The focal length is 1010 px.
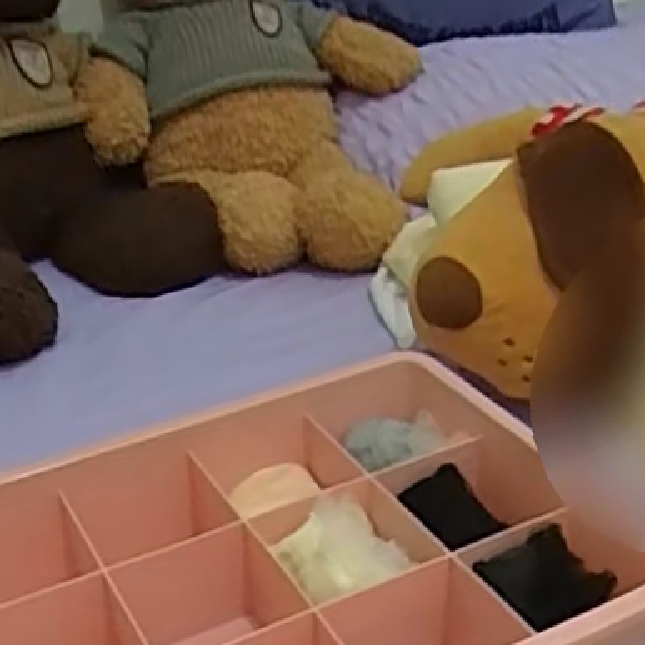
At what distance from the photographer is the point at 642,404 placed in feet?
1.923

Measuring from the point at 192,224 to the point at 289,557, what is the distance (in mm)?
405

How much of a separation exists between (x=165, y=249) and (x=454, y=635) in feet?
1.583

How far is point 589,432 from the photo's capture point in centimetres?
59.5

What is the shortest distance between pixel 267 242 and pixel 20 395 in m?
0.229

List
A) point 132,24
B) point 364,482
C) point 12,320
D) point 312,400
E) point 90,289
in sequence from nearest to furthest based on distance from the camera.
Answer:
point 364,482
point 312,400
point 12,320
point 90,289
point 132,24

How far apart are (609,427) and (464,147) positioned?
307 mm

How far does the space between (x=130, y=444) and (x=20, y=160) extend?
394 mm

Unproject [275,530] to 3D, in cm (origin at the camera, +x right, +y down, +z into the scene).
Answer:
(-2.3, 10.1, 48.0)

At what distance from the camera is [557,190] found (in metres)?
0.589

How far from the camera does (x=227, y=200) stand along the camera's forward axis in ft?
2.692

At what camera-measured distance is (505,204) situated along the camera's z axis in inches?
24.38

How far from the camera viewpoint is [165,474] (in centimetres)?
53.0

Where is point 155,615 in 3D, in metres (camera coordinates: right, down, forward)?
(-0.079, 0.138, 0.463)

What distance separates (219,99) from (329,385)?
1.352ft

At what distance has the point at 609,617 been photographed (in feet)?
1.277

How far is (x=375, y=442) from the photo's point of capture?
0.559 meters

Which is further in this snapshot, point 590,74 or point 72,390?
point 590,74

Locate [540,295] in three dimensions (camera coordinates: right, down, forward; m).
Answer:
(0.125, -0.015, 0.585)

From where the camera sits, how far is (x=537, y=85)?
95.3 cm

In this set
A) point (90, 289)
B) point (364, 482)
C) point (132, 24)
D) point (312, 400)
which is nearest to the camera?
point (364, 482)

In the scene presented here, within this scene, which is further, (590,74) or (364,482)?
(590,74)

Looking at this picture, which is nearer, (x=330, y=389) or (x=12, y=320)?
(x=330, y=389)
